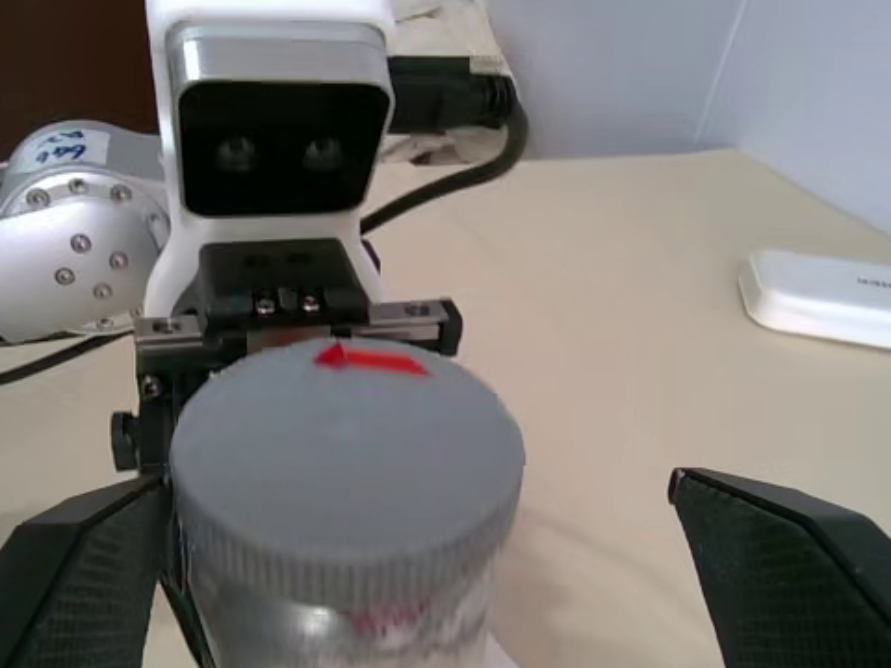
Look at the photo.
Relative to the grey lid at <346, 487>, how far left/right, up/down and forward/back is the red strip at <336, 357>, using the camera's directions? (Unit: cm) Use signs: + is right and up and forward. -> (-0.2, +1.9, +2.2)
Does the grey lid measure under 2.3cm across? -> No
